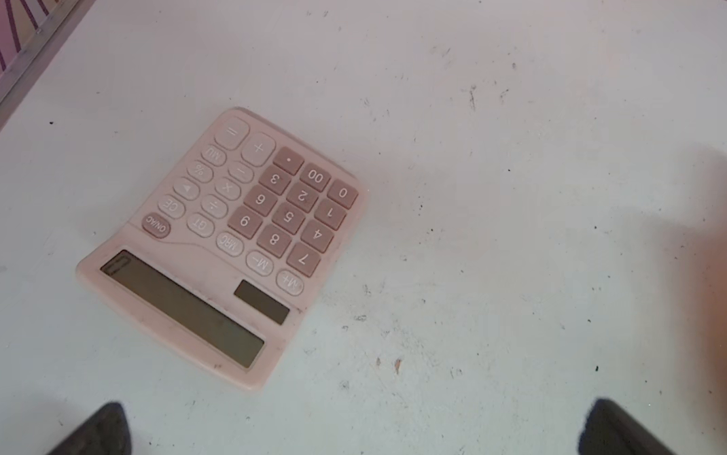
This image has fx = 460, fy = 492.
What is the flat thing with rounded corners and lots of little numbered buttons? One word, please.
Calculator

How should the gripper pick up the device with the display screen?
Gently by its edges, avoiding the screen

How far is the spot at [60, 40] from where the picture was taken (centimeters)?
Around 33.4 cm.

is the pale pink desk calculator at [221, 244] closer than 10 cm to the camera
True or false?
False

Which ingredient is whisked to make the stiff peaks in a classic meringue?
Egg whites

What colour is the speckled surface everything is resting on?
Off-white

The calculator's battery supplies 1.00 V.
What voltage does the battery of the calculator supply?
1.00 V

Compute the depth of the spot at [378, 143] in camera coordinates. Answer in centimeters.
Looks like 34.0 cm.

